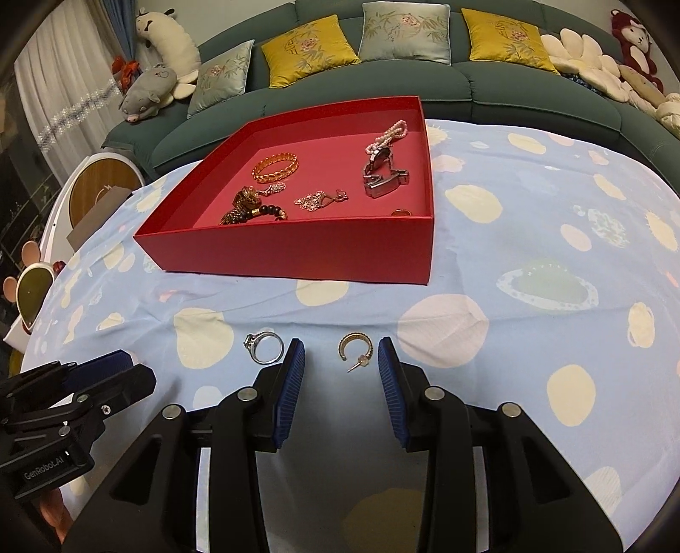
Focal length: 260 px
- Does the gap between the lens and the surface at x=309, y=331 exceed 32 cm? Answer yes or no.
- No
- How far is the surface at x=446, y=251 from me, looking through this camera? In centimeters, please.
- Its depth is about 16 cm.
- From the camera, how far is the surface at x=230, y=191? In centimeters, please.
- About 28 cm from the camera.
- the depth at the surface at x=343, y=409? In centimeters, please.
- Close to 11 cm.
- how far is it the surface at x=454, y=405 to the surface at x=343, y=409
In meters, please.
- Somewhere around 0.06 m.
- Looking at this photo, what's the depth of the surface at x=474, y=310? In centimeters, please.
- Looks like 13 cm.
